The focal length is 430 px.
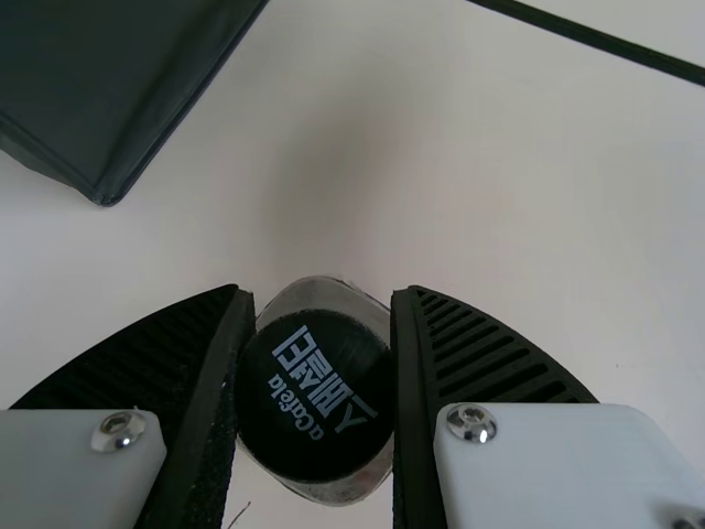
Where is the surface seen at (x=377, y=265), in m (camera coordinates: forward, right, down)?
(0.278, 0.016, 0.005)

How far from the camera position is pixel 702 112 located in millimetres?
303

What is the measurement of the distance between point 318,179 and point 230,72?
0.378 ft

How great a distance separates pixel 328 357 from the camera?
9.9 centimetres

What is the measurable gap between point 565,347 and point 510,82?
0.193 meters

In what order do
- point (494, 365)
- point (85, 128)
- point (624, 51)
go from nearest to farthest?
point (494, 365), point (85, 128), point (624, 51)

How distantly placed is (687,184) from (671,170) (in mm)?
14

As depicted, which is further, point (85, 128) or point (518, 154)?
point (518, 154)

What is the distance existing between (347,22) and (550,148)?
18.3 cm

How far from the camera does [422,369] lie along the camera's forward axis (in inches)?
3.54

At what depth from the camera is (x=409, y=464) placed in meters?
0.070

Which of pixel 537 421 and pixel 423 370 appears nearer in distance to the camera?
pixel 537 421

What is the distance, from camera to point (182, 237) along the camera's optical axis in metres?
0.288

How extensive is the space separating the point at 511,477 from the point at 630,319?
0.826ft

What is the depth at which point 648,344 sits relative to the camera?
0.258m

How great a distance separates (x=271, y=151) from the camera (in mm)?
305

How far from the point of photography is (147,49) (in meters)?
0.269

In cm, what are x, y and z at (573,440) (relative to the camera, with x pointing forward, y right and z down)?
(6.5, 3.4, 2.8)

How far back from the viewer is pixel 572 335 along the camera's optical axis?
0.261 meters

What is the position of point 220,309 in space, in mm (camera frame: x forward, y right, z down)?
(110, -34, 13)

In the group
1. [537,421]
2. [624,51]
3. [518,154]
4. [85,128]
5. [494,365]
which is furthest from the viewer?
[624,51]

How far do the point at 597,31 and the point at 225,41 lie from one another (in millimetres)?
285

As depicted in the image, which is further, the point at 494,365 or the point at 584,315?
the point at 584,315
